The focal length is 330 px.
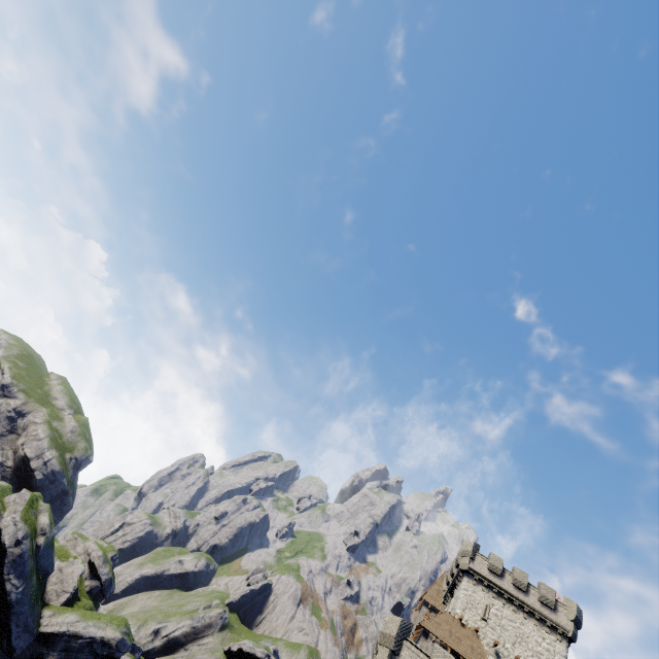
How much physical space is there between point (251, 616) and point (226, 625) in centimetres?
1018

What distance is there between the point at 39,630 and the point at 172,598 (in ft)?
129

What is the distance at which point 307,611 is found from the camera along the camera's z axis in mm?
77688

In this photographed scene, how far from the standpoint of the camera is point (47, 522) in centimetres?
4278

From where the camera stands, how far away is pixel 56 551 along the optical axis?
50.1 metres

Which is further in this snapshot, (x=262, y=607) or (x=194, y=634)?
(x=262, y=607)

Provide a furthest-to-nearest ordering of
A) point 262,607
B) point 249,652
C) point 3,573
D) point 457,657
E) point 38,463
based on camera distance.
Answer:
point 262,607, point 38,463, point 249,652, point 3,573, point 457,657

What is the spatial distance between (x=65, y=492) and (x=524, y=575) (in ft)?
251

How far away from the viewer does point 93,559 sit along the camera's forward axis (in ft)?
165

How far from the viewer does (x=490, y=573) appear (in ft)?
119

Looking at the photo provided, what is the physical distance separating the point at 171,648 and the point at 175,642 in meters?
0.93

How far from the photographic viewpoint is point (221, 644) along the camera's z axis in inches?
2442

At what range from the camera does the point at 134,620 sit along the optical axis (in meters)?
57.8

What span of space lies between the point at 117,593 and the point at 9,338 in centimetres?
6193

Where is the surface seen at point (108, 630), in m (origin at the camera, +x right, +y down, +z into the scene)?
(-28.17, 38.42, 42.03)

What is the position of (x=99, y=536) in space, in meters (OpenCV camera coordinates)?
(-54.17, 48.84, 77.56)

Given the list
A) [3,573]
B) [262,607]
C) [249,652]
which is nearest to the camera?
[3,573]

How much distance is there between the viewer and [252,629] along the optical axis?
7231 centimetres

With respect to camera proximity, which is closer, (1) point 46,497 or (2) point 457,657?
(2) point 457,657

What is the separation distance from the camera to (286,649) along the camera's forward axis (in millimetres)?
64250

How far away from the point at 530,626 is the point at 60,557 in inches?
2473

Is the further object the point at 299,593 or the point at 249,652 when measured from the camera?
the point at 299,593

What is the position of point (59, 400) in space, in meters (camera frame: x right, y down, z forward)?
(-59.27, 15.47, 72.25)
